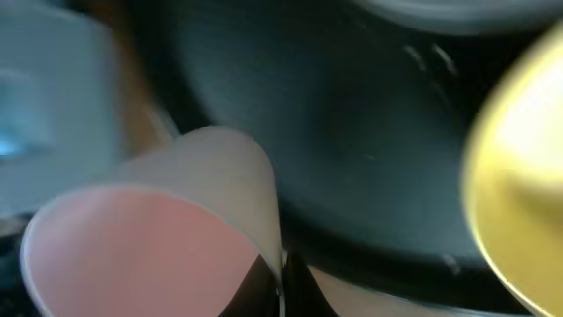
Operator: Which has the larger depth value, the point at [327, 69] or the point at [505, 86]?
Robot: point at [327, 69]
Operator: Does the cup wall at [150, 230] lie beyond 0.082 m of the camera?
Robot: yes
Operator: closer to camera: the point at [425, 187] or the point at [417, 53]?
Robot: point at [417, 53]
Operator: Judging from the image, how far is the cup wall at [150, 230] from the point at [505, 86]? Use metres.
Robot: 0.161
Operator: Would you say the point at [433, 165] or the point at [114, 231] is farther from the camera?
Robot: point at [433, 165]
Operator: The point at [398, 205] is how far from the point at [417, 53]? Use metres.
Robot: 0.080
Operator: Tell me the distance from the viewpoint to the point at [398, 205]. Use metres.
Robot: 0.159
